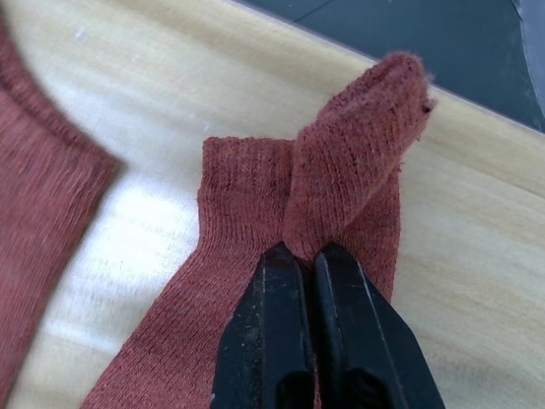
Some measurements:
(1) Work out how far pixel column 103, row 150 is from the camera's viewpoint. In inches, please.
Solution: 4.2in
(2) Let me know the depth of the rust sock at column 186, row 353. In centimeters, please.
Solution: 9.9cm
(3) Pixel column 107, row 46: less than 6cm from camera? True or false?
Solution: false
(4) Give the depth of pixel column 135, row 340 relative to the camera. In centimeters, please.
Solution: 10.0cm
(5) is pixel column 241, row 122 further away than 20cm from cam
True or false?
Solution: false
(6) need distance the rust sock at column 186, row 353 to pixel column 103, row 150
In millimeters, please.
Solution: 60mm
